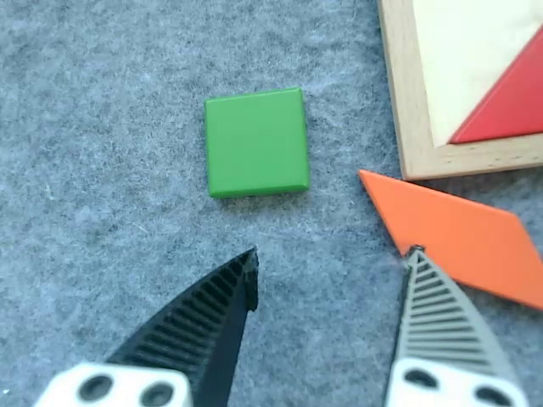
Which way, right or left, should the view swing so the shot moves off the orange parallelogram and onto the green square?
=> left
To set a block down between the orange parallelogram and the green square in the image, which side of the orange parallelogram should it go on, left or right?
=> left
